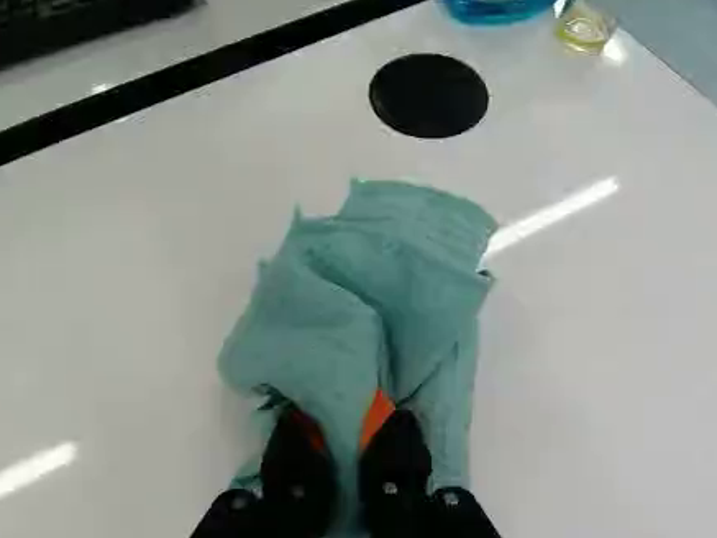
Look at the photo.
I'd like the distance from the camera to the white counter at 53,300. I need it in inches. 9.2 in
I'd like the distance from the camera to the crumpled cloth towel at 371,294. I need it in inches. 6.3 in
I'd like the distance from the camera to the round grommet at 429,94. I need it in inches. 12.9 in
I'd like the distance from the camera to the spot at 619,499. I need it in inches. 7.4 in
